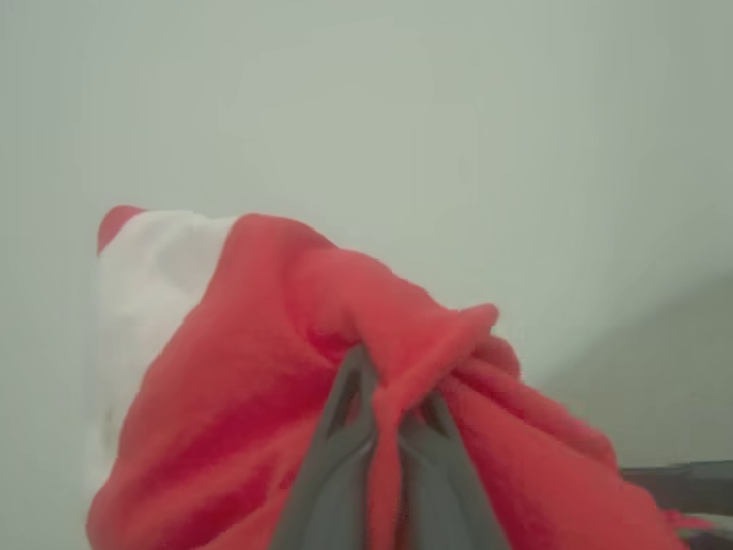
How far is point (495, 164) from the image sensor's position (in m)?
0.677

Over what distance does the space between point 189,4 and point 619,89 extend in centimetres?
59.5

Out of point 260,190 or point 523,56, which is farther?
point 523,56

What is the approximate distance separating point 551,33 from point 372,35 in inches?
12.07

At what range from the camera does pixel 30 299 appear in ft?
1.541

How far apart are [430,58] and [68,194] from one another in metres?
0.451

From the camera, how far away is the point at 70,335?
489 mm

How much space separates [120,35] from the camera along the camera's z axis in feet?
1.606

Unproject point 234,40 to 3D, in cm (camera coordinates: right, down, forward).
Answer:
(-13.4, -24.0, 54.4)

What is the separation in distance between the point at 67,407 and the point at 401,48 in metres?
0.553

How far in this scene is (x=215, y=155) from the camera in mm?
546

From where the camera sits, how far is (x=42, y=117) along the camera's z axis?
0.464m

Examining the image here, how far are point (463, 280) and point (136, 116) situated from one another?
463 millimetres

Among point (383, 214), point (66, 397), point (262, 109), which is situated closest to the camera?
point (66, 397)

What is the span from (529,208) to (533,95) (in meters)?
0.192

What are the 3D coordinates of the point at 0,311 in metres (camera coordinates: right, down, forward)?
(-0.327, 0.033, 0.459)

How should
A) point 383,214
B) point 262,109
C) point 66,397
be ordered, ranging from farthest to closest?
1. point 383,214
2. point 262,109
3. point 66,397

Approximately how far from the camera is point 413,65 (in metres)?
0.658

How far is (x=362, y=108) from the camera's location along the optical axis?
2.062ft

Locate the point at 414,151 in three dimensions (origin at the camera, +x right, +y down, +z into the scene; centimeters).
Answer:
(6.4, -16.1, 67.4)

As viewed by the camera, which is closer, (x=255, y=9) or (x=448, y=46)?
(x=255, y=9)

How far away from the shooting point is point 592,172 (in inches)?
28.21

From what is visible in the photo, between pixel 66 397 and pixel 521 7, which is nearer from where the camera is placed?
pixel 66 397
